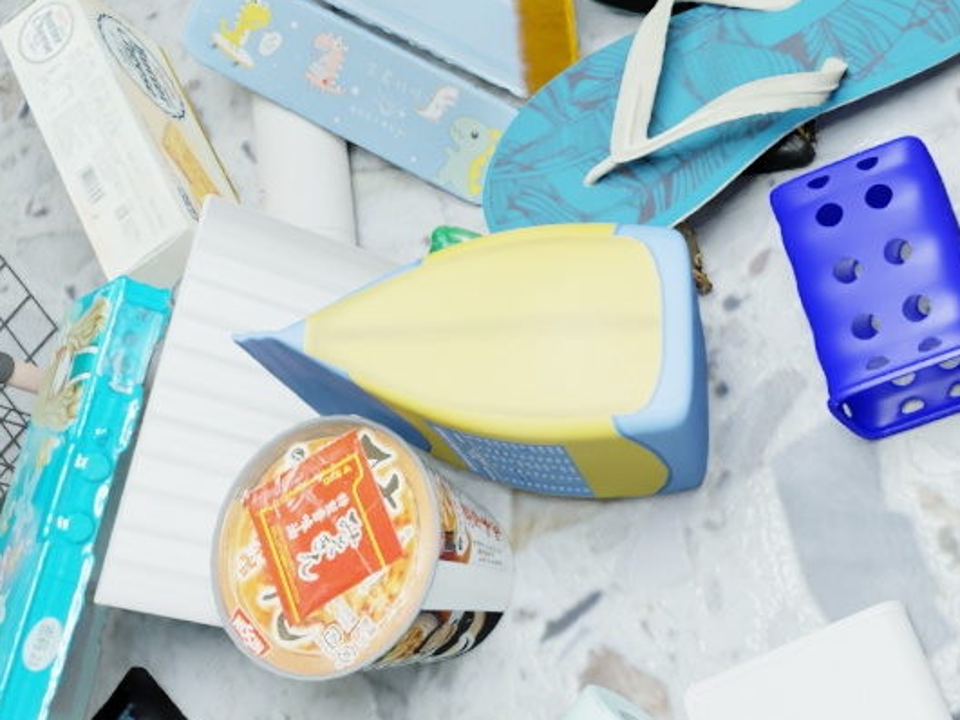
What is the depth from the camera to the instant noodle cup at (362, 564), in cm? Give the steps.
Edge pixels: (211, 557), (513, 557)
Real size across the line of sight ≈ 15.1 cm
Apparent size = 513 - 211 = 302 px
Focal length ≈ 1660 px
Distance from the camera = focal length · real size / apparent size = 1660 · 15.1 / 302 = 83.0 cm
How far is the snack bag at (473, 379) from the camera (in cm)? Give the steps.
Edge pixels: (237, 343), (705, 343)
Real size across the line of sight ≈ 22.4 cm
Apparent size = 705 - 237 = 468 px
Distance from the camera = focal length · real size / apparent size = 1660 · 22.4 / 468 = 79.5 cm
